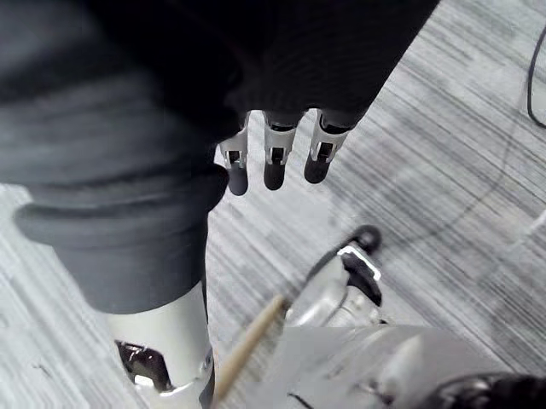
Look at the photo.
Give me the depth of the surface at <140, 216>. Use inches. 2.1 inches
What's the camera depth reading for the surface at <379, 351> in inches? 6.0 inches
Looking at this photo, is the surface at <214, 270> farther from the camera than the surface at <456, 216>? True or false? true
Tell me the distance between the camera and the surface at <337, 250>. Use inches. 22.2 inches
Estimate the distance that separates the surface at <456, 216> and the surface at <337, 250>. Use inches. 9.3 inches
